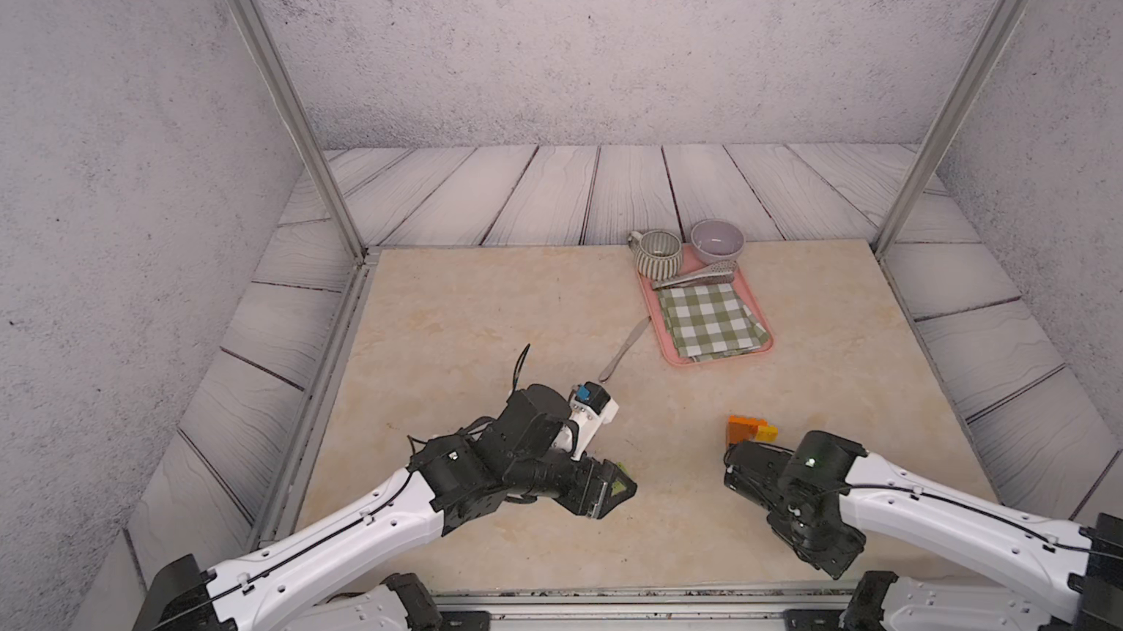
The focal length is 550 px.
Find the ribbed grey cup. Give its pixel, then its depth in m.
(658, 254), 1.129 m
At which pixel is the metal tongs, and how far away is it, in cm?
(710, 274), 112.6 cm
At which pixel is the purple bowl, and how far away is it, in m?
(714, 241), 1.205 m
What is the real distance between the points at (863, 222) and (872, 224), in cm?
2.1
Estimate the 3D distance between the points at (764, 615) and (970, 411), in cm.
54.5
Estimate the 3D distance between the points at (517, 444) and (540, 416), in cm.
3.8
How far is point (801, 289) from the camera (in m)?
1.16
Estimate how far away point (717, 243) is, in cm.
120.4
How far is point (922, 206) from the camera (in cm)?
114.9
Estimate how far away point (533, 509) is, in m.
0.87
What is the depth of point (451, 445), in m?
0.57
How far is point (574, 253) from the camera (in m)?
1.23
